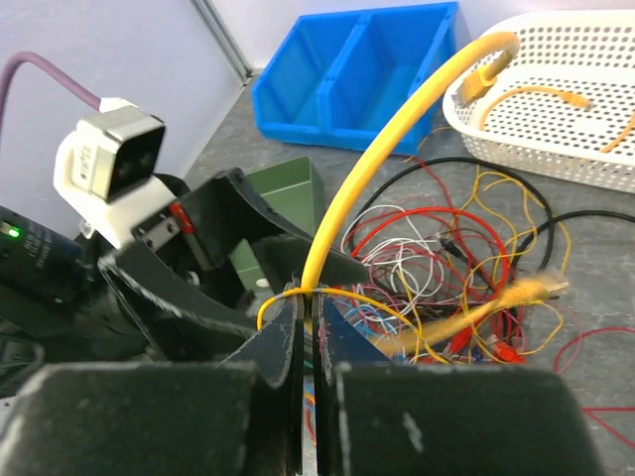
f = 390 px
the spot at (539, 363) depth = 0.421 m
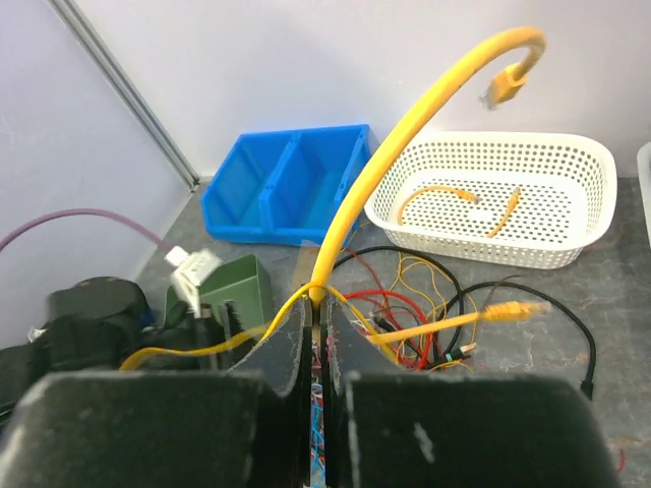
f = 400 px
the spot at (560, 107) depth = 0.626 m
